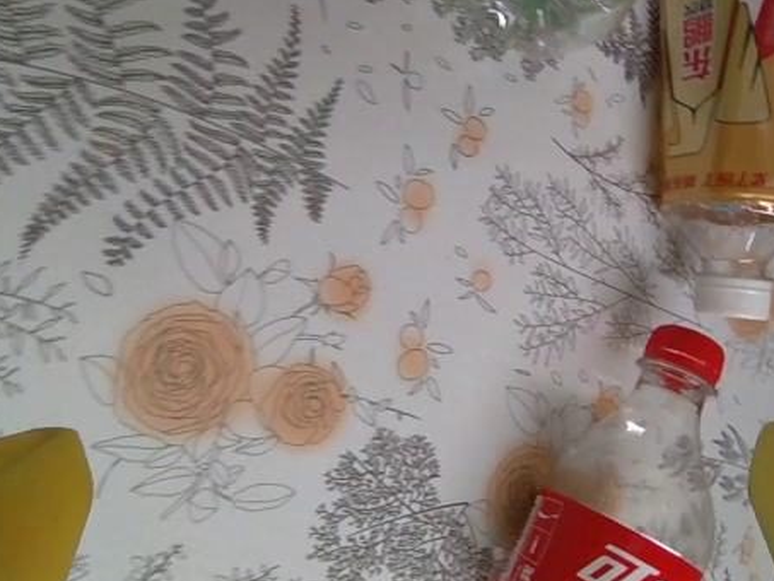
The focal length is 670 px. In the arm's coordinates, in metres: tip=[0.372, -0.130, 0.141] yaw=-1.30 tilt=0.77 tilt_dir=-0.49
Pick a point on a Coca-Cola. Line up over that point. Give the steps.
Coca-Cola: pixel (622, 522)
Where the gripper would land: (185, 357)
Gap right in the picture ~ 0.133 m
Gap up in the picture ~ -0.061 m
Picture right, in the arm's axes = (cos(yaw), sin(yaw)) = (cos(-1.30), sin(-1.30)) = (0.267, -0.964)
Picture up, in the arm's axes = (-sin(yaw), cos(yaw)) = (0.964, 0.267)
Move = gap right * picture right + gap up * picture up = 0.133 * (0.267, -0.964) + (-0.061) * (0.964, 0.267) = (-0.023, -0.144) m
Goal = tip + move = (0.372, -0.130) + (-0.023, -0.144) = (0.349, -0.274) m
Length of the move = sqrt((-0.023)**2 + (-0.144)**2) = 0.146 m
Lined up already (within 0.02 m)? 0.146 >= 0.02, so no
